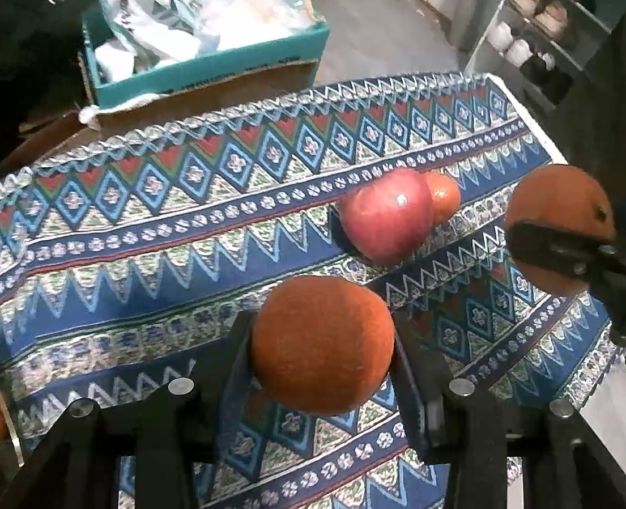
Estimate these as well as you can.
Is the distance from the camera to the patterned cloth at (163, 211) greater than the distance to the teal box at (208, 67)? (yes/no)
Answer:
no
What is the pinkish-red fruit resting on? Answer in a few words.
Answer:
A blue patterned cloth
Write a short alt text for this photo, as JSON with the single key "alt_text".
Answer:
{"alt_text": "A gripper holding a round orange fruit above a blue patterned cloth, with more fruit nearby"}
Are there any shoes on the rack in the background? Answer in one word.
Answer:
Yes
